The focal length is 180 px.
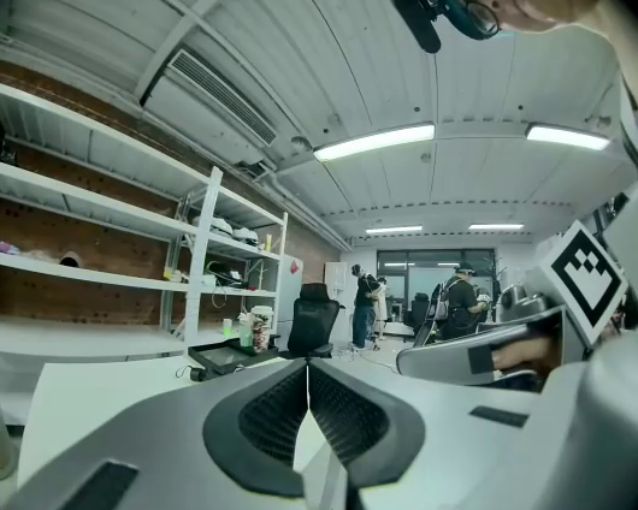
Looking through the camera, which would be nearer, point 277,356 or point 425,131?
point 277,356

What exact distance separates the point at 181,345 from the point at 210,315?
918 millimetres

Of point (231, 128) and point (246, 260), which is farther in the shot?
point (246, 260)

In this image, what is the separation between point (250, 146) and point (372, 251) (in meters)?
4.494

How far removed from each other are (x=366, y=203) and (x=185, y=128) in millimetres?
3175

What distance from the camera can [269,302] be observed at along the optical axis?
79.63 inches

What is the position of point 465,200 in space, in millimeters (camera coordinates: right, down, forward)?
(2721, -1053, 2886)

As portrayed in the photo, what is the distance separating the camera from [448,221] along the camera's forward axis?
12.784 ft

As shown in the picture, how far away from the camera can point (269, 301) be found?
2028 millimetres

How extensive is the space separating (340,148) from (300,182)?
4.632 ft

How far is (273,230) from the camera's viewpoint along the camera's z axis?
9.852 feet

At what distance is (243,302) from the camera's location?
7.201 feet

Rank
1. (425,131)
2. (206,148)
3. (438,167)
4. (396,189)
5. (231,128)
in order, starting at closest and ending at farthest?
(425,131)
(231,128)
(206,148)
(438,167)
(396,189)

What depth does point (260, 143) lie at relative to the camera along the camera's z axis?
1.853 metres

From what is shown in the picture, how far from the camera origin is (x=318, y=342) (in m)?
1.567

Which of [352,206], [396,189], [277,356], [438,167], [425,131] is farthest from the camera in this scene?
[352,206]

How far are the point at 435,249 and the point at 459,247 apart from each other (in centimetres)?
68.5

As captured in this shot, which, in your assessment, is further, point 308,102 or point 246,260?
point 246,260

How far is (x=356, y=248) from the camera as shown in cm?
565.8

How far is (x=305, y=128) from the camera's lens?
190.8 cm

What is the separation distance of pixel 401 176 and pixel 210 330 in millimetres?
3234

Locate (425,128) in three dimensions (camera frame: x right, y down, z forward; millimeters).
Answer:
(947, -1127, 1335)

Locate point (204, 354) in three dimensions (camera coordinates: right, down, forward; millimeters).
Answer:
(-445, 385, 567)
